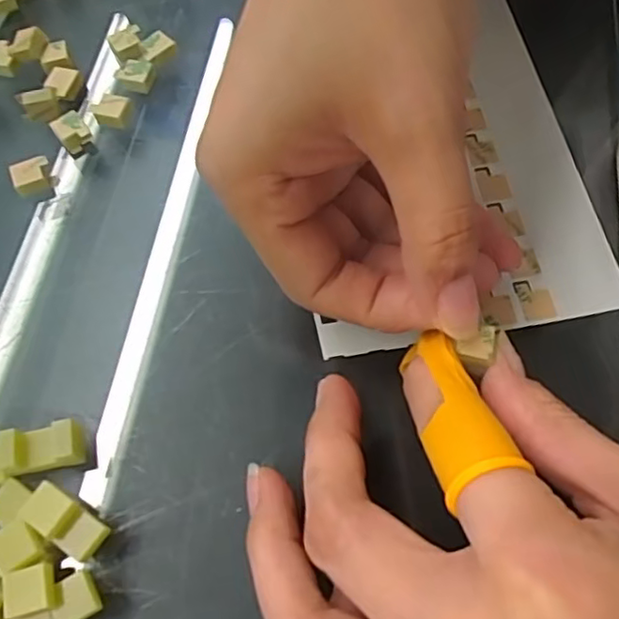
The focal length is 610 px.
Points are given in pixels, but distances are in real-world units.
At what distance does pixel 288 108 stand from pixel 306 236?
0.03 m

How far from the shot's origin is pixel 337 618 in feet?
0.42

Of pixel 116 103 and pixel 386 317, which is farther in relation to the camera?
pixel 116 103

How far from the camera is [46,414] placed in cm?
90.2

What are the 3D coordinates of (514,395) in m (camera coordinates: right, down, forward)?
(0.051, 0.021, 0.153)

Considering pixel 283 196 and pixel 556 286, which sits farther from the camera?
pixel 556 286

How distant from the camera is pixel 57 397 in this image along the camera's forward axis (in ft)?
2.98

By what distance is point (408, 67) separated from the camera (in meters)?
0.13

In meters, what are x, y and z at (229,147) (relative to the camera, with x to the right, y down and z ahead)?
(-0.018, -0.037, 0.138)

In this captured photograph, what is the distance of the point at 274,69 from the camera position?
132 millimetres

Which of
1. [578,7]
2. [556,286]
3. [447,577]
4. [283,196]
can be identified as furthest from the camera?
[578,7]

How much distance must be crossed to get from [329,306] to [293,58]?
6.2cm

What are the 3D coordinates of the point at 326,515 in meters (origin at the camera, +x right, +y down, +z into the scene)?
(0.004, 0.043, 0.130)

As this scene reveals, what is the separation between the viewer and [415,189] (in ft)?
0.46

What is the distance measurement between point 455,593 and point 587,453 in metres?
0.05

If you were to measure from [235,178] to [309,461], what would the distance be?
68 millimetres

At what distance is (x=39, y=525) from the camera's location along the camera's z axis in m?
0.15

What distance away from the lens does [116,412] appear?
0.77m

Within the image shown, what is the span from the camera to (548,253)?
7.56 inches

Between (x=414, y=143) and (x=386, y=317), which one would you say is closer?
(x=414, y=143)

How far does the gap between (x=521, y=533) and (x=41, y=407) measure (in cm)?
90.0

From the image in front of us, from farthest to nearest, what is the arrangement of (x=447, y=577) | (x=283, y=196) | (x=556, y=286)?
(x=556, y=286)
(x=283, y=196)
(x=447, y=577)

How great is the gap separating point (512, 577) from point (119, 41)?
0.22 metres
